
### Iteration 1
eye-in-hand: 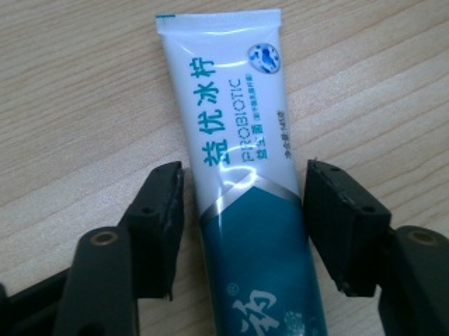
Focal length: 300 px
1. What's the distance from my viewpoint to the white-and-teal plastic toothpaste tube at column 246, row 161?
96 millimeters

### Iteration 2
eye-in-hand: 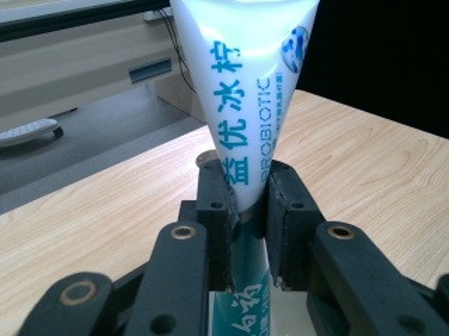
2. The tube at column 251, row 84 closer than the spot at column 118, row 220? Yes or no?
Yes

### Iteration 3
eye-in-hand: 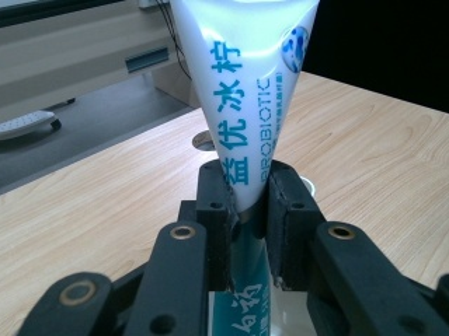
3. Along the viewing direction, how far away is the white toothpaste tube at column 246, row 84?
78 millimeters
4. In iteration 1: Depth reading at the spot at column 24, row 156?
110 millimeters
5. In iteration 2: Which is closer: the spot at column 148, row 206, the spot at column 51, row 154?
The spot at column 148, row 206
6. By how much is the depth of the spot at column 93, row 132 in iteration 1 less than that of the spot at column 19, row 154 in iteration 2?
1415 millimeters
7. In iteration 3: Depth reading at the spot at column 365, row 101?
443 millimeters
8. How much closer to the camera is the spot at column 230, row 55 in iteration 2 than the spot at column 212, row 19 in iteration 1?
34 millimeters
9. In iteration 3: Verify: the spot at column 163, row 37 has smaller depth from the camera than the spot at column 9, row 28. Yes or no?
No
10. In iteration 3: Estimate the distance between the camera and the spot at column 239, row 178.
90 millimeters
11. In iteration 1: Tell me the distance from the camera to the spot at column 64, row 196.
109 millimeters
